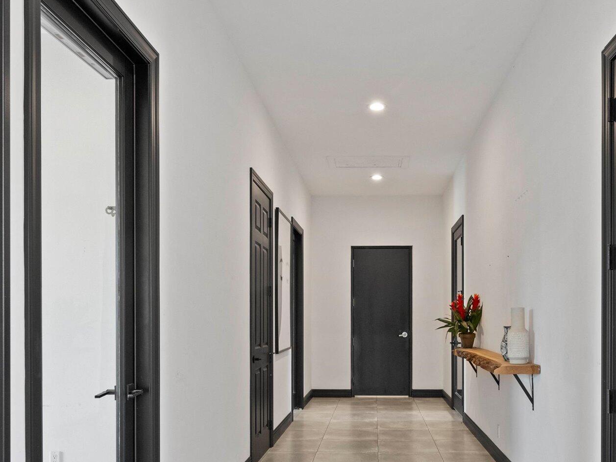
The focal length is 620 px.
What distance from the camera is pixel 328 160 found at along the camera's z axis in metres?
7.01

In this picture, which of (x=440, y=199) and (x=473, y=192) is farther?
(x=440, y=199)

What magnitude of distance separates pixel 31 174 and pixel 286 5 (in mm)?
2332

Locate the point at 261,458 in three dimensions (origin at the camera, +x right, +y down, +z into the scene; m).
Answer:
(-0.36, 1.83, 4.76)

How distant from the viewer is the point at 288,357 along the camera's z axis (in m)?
6.56

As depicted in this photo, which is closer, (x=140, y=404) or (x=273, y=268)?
(x=140, y=404)

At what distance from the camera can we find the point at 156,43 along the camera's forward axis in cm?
280

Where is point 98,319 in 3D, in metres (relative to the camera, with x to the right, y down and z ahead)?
(-0.79, 0.35, 2.41)

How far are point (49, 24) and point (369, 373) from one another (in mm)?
7189

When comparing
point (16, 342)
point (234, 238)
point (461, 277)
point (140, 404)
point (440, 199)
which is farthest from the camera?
point (440, 199)

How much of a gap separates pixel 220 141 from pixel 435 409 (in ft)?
16.6

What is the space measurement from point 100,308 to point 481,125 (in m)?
4.19

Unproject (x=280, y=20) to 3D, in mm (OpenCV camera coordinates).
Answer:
(-145, -1229, 3902)

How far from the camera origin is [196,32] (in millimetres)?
3402

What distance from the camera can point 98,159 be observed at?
2466 millimetres

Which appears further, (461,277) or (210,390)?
(461,277)

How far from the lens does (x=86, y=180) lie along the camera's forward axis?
7.83 ft

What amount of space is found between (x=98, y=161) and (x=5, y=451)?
1.42m

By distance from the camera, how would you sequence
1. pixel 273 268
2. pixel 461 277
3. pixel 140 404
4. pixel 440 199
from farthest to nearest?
1. pixel 440 199
2. pixel 461 277
3. pixel 273 268
4. pixel 140 404

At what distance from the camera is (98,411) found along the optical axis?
236 cm

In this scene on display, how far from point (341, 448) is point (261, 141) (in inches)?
107

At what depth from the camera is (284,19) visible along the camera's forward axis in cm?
389

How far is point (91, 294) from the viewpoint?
2383 millimetres
